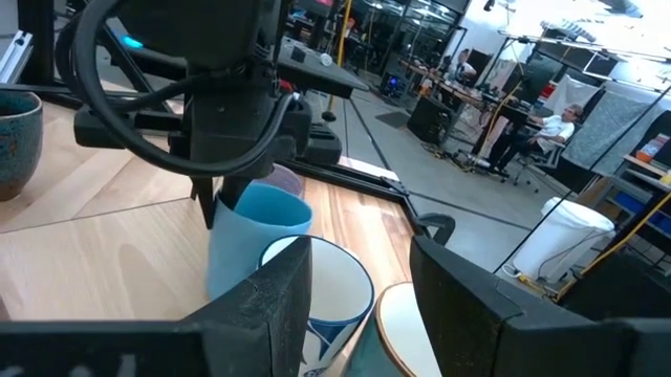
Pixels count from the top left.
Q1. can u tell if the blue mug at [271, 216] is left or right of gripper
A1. The answer is left.

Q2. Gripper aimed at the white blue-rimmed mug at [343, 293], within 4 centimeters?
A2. no

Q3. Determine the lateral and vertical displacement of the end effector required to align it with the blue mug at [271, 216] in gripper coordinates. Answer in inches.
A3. Aligning the claw with the blue mug at [271, 216] in the gripper's own frame takes 2.9 inches to the left and 3.5 inches down.

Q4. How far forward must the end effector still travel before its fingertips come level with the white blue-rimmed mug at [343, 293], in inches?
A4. 4.2 inches.

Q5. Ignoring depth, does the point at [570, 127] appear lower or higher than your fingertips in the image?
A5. In the image, the point at [570, 127] appears higher than the fingertips.

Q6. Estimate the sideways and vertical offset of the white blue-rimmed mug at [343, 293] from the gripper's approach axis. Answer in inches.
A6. It's 0.1 inches to the left and 3.9 inches down.

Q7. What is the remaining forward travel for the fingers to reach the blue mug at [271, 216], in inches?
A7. Approx. 8.5 inches.

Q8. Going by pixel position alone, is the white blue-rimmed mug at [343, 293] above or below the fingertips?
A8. In the camera image, the white blue-rimmed mug at [343, 293] is below the fingertips.

